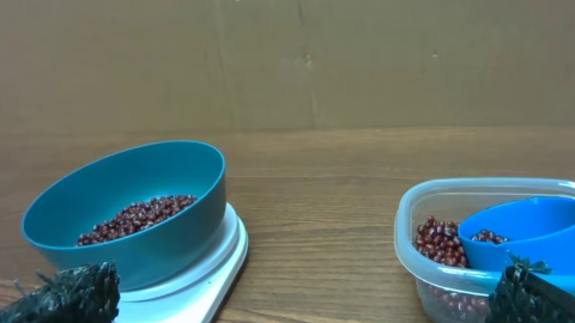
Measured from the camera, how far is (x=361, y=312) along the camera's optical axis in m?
0.314

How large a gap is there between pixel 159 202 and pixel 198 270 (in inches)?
4.01

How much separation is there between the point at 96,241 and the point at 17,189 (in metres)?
0.350

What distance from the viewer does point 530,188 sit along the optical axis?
306 millimetres

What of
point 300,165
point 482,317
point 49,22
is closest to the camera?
point 482,317

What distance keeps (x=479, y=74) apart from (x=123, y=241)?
505 mm

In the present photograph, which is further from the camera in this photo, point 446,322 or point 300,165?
point 300,165

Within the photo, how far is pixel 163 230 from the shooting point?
0.289 metres

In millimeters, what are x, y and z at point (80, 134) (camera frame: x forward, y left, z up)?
(813, 421, 56)

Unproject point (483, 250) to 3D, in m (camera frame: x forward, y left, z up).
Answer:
(0.252, -0.130, -0.059)

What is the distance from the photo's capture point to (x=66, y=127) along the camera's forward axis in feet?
2.677

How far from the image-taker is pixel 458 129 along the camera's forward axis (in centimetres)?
57.4

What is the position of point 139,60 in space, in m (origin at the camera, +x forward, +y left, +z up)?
(0.692, 0.260, 0.180)

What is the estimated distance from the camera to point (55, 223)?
35.7 cm

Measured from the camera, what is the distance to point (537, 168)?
0.451 m

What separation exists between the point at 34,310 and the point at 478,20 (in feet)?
1.892

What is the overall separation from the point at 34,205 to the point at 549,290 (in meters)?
0.379

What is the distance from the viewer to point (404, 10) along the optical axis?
20.86 inches

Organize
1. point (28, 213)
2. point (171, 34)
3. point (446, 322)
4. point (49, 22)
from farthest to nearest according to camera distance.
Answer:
point (49, 22)
point (171, 34)
point (28, 213)
point (446, 322)

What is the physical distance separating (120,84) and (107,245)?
1.731 feet

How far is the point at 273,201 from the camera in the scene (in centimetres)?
47.7

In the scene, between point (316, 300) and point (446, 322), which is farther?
point (316, 300)

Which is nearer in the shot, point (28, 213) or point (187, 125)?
point (28, 213)
